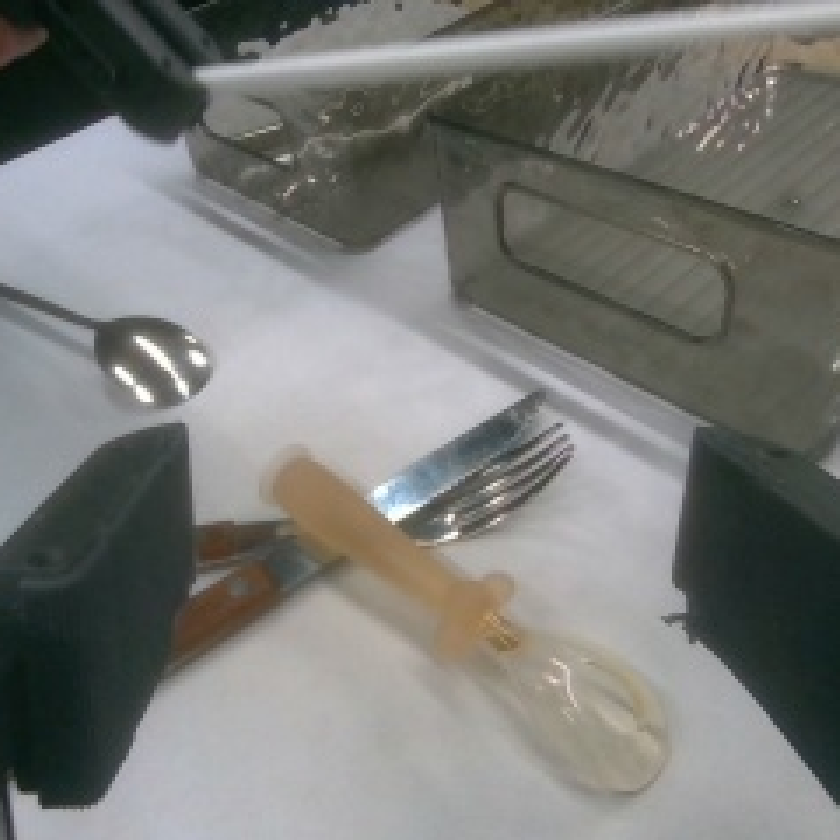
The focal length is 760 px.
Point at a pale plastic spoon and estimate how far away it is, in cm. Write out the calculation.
Position in the image: (586, 698)
Endpoints: (317, 464), (656, 773)
Size in the image = sqrt((656 - 317)^2 + (773 - 464)^2) = 459 px
Actual size ≈ 12.0 cm
Depth = focal length * actual size / size in the image = 760 * 12.0 / 459 = 19.9 cm
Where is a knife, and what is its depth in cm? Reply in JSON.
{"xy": [222, 610], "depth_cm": 21.0}
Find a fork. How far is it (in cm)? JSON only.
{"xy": [498, 488], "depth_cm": 23.3}
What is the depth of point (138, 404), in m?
0.30
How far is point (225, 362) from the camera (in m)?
0.31
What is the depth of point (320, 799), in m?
0.18
